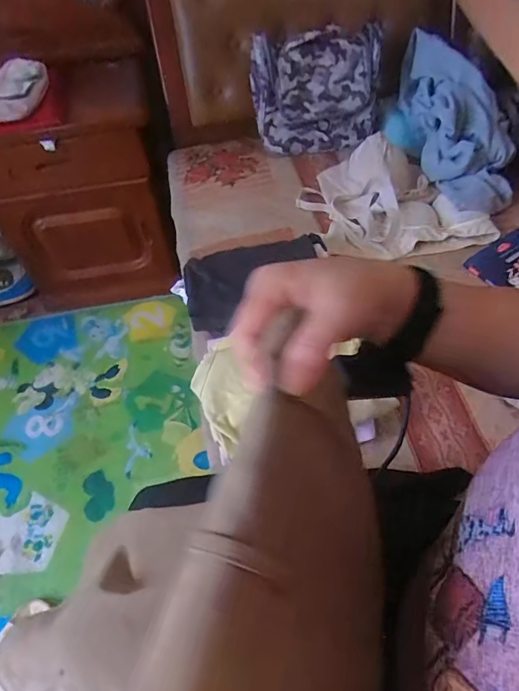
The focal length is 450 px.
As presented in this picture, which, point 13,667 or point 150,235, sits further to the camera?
point 150,235

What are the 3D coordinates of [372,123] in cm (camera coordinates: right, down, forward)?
(23.5, -46.3, 94.0)

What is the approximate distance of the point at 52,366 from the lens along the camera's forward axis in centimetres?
125.2

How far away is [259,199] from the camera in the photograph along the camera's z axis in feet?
3.02

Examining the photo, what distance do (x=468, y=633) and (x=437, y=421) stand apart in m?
0.43

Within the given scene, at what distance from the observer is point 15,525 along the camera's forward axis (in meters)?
1.00

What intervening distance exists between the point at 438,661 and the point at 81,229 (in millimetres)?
1151

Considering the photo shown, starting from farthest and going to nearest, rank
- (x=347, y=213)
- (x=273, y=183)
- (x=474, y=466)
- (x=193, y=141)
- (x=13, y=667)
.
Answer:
(x=193, y=141) > (x=273, y=183) > (x=347, y=213) > (x=474, y=466) > (x=13, y=667)

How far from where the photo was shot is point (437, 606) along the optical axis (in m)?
0.26

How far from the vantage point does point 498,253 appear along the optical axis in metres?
0.79

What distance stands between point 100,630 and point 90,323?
1.00 meters

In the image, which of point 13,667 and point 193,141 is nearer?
point 13,667

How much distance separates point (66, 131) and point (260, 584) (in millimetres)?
1002

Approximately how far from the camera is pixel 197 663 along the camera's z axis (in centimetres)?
17.0

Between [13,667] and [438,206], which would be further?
[438,206]

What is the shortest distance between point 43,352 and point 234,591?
127.1 centimetres

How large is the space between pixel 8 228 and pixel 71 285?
0.22m

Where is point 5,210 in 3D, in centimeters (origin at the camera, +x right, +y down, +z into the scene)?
(-63.4, -33.7, 112.1)

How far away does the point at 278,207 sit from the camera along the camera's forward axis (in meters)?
0.91

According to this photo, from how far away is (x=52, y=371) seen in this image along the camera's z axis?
1242 millimetres

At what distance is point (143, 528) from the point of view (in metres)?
0.48

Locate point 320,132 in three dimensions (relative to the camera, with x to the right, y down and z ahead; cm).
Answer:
(12.8, -44.8, 94.8)

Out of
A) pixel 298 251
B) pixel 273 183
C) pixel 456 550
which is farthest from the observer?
pixel 273 183
